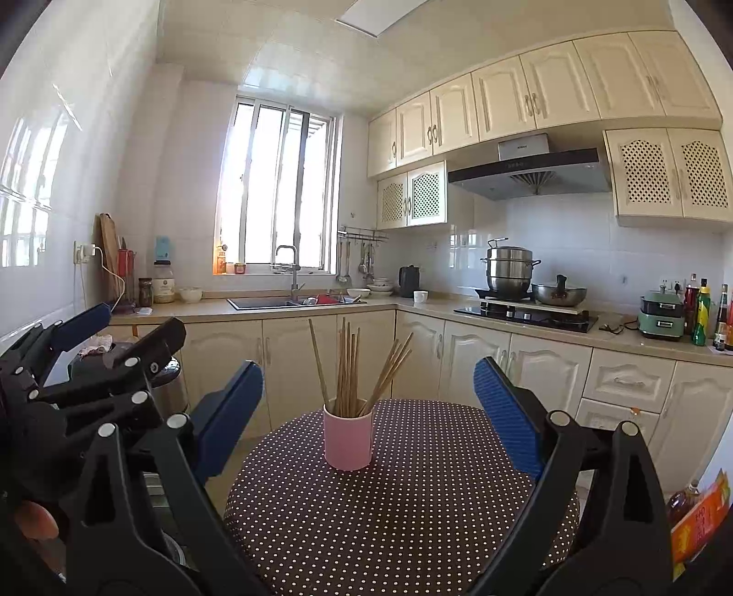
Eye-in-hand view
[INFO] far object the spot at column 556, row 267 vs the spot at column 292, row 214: the spot at column 292, row 214
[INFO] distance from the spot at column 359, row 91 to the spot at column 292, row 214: 4 ft
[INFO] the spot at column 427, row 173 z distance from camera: 7 ft
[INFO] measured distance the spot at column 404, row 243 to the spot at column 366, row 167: 3 ft
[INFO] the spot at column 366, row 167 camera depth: 8 ft
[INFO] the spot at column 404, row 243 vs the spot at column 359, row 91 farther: the spot at column 404, row 243
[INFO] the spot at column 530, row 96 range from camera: 4 ft
